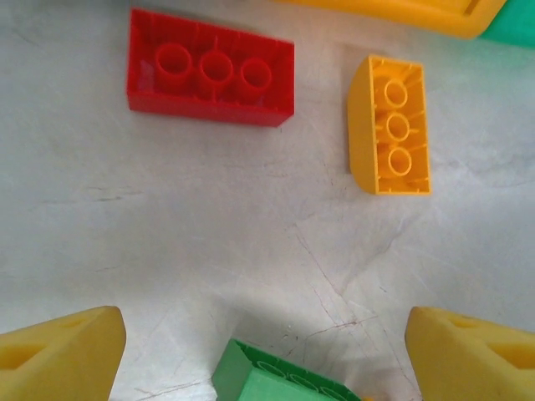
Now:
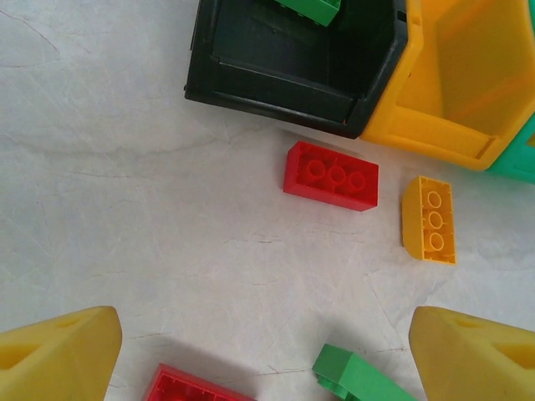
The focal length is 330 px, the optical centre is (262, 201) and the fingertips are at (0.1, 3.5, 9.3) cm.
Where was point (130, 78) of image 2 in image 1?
out of view
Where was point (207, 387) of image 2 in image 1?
out of view
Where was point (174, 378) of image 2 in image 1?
out of view
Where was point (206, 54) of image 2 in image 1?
out of view
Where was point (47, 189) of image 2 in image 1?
out of view
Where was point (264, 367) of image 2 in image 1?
[129, 392]
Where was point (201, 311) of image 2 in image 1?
out of view
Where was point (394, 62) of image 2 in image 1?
out of view
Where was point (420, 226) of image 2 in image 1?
[372, 140]
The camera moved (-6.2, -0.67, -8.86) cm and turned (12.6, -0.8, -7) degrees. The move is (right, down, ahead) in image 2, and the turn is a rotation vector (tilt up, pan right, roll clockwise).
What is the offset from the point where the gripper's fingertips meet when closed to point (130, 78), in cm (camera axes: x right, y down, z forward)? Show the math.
Match in image 1: out of view, so can't triangulate
Estimated depth ≈ 21.2 cm
Right of the camera ≈ -8.6 cm
Down from the camera ≈ -8.0 cm
From the fingertips = (right, down, depth) − fingertips = (-8.6, -8.0, 21.2) − (0.1, 3.5, 9.3) = (-8.7, -11.5, 11.9) cm
Would the fingertips close on that exact spot? no
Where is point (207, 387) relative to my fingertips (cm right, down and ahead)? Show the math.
Match in image 1: out of view, so can't triangulate
Estimated depth ≈ 16.7 cm
Right of the camera = (x − centre x) × depth ÷ focal length = (207 − 262) × 16.7 ÷ 330 = -2.8 cm
Down from the camera = (y − centre y) × depth ÷ focal length = (387 − 201) × 16.7 ÷ 330 = 9.4 cm
From the fingertips = (right, down, depth) − fingertips = (-2.8, 9.4, 16.7) − (0.1, 3.5, 9.3) = (-2.9, 5.9, 7.4) cm
Would the fingertips close on that exact spot? no
